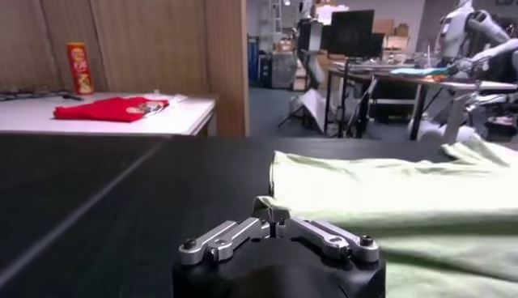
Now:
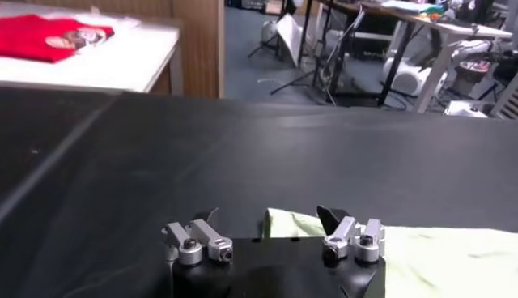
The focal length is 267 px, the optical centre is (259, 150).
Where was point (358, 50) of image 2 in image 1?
[383, 115]
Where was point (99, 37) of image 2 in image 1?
[159, 106]
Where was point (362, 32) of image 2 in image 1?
[384, 99]
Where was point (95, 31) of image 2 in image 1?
[157, 103]
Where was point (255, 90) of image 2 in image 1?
hidden
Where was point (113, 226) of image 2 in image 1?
[168, 195]
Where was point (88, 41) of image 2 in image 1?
[152, 109]
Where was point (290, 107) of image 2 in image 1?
[292, 140]
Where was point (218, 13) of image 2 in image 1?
[244, 86]
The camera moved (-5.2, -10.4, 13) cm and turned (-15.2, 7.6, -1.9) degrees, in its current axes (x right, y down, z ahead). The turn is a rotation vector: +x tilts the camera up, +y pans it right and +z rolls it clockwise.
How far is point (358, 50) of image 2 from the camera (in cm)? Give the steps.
Same point in image 1: (383, 115)
Lens distortion: small
With the camera's turn undone = (383, 115) rotated by (15.2, -7.6, 1.9) degrees = (351, 46)
Parallax in x = 351 − 358 = -7 px, too small to triangulate
Depth ≈ 362.2 cm
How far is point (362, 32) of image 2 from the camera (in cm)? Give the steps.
Same point in image 1: (384, 99)
Lens distortion: small
With the camera's turn undone = (384, 99) rotated by (15.2, -7.6, 1.9) degrees = (355, 29)
Parallax in x = 355 − 362 = -7 px, too small to triangulate
Depth ≈ 352.1 cm
